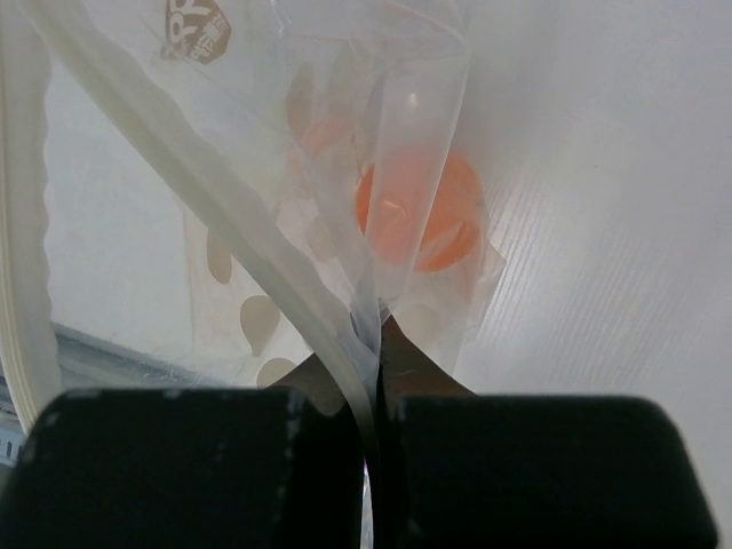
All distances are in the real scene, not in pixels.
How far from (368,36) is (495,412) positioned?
31.6 centimetres

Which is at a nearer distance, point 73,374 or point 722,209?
point 722,209

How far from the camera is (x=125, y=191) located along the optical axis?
1.145ft

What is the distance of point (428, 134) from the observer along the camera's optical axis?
0.31 metres

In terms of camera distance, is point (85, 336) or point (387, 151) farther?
point (85, 336)

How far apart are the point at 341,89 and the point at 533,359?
9.86 inches

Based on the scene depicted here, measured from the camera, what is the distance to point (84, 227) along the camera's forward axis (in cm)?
36.1

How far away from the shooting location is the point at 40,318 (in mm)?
382

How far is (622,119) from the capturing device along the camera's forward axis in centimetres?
29.9

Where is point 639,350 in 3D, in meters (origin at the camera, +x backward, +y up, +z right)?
(-0.337, -0.066, 0.214)

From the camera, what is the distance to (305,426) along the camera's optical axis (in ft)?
0.13

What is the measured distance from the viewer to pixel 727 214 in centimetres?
30.9

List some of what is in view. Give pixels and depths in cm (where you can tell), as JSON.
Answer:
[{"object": "zip-top bag", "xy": [287, 137], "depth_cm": 32.5}, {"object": "zipper", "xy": [230, 223]}, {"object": "orange", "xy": [418, 211], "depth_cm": 31.6}]

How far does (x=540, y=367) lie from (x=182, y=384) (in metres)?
0.30

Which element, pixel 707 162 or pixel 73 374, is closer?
pixel 707 162

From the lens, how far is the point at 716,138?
29.7 cm

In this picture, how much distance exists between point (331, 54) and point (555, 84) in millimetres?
155

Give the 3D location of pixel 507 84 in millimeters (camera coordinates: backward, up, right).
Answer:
(-302, 124, 98)
